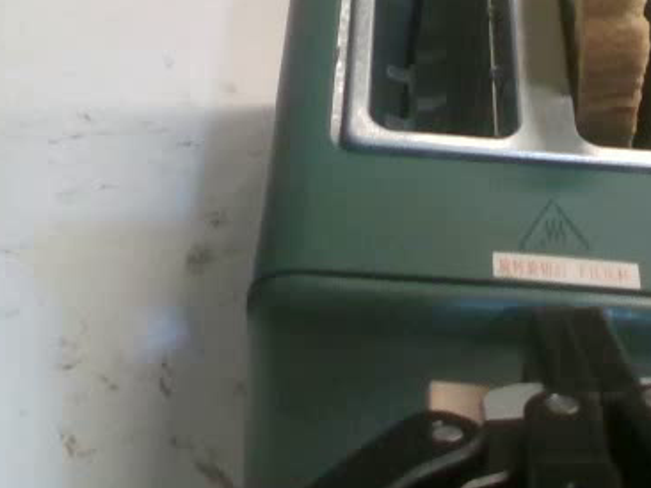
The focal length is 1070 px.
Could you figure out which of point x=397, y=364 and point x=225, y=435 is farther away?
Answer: point x=225, y=435
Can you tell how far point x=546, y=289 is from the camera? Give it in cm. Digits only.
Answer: 21.8
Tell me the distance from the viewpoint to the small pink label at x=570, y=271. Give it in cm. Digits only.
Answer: 22.0
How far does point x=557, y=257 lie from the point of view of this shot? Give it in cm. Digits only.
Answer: 22.2
